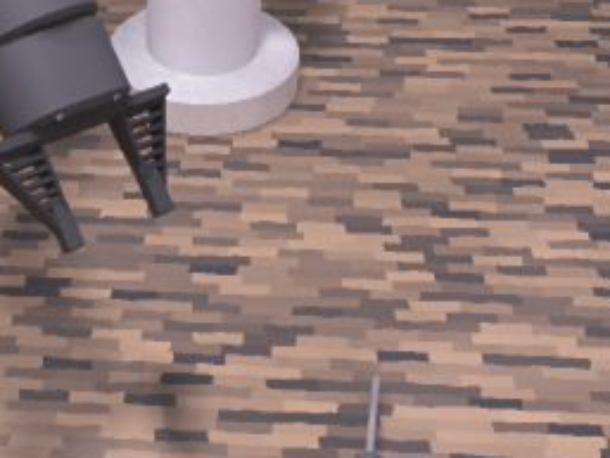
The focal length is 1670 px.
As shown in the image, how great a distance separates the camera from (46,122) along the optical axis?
2.624 ft

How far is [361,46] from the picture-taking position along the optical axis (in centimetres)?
130.8

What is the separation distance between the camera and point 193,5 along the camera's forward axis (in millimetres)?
1165

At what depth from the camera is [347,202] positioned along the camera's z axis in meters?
1.151
